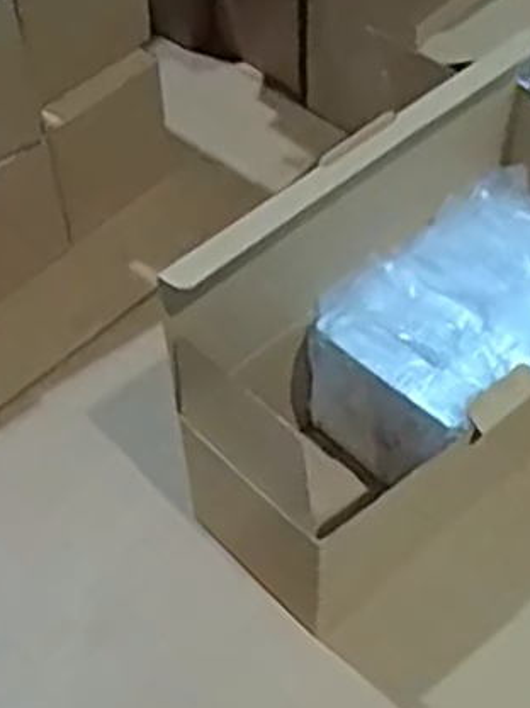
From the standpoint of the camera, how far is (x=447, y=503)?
51.7 centimetres

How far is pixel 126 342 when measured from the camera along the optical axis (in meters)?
0.589

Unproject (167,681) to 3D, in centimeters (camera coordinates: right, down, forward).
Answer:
(-4.7, 15.6, 46.4)

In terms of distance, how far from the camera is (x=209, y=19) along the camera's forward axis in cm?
75.1

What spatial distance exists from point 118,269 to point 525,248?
0.267m

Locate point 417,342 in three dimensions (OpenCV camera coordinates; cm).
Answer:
(6.7, -0.5, 45.4)

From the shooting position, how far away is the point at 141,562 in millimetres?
500

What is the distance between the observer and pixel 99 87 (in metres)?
0.590

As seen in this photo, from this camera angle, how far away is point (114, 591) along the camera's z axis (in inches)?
19.46

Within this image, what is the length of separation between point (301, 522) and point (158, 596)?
0.125m

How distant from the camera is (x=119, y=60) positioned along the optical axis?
0.591 meters

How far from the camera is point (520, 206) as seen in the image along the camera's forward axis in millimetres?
497

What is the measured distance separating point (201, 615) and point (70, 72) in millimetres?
311

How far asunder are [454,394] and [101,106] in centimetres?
30.6

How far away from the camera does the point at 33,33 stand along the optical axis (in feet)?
1.723

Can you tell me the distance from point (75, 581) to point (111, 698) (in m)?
0.065

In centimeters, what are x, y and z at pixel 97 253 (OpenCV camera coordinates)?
(-11.0, -6.5, 63.7)

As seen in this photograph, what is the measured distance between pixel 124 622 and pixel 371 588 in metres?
0.122
